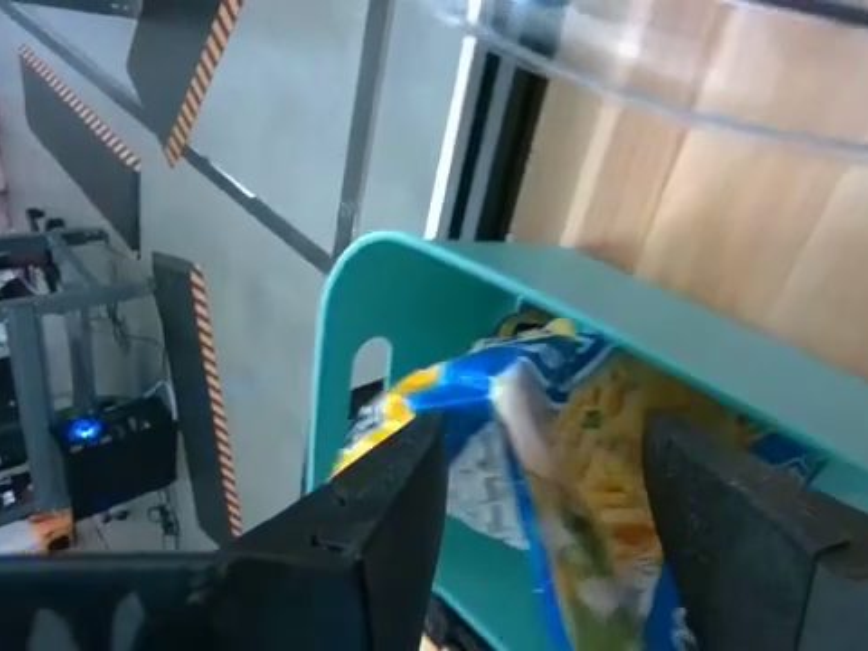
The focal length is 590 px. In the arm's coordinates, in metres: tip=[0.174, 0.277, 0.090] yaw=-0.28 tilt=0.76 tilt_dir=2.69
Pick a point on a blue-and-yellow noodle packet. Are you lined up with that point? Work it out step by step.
Blue-and-yellow noodle packet: pixel (530, 440)
Spot straight below the gripper: (547, 433)
Offset right in the picture ~ -0.001 m
Offset up in the picture ~ 0.000 m
Picture right, in the arm's axes = (cos(yaw), sin(yaw)) = (cos(-0.28), sin(-0.28)) = (0.961, -0.276)
Picture up, in the arm's axes = (-sin(yaw), cos(yaw)) = (0.276, 0.961)
Move = offset right * picture right + offset up * picture up = -0.001 * (0.961, -0.276) + 0.000 * (0.276, 0.961) = (-0.001, 0.000) m
New position = tip + move = (0.174, 0.277) + (-0.001, 0.000) = (0.173, 0.277) m
Distance to move = sqrt((-0.001)**2 + 0.000**2) = 0.001 m
Lined up (within 0.02 m)? 0.001 < 0.02, so yes
